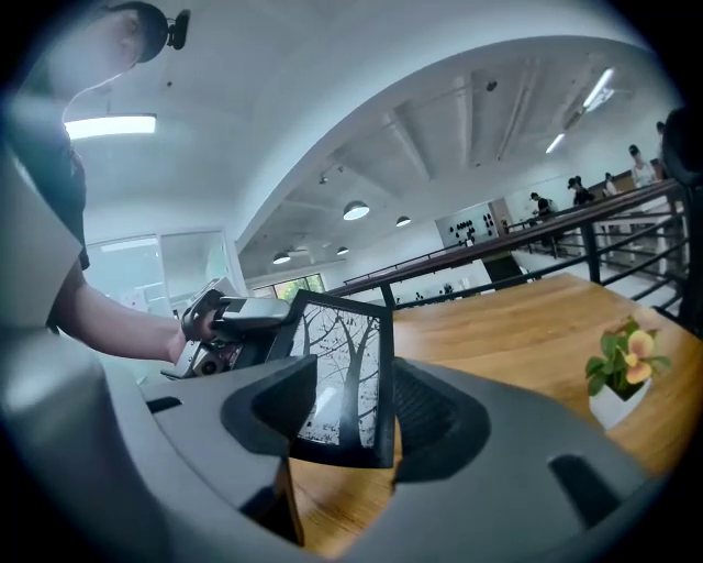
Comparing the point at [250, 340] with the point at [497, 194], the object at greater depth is the point at [497, 194].
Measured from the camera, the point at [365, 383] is 12 cm away.
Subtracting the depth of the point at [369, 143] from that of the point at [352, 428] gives -265 cm.
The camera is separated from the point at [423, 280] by 535 cm.
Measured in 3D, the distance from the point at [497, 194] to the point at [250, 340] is 668 cm.
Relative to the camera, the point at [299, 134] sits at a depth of 117 cm.
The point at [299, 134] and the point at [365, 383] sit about 178 cm from each other.
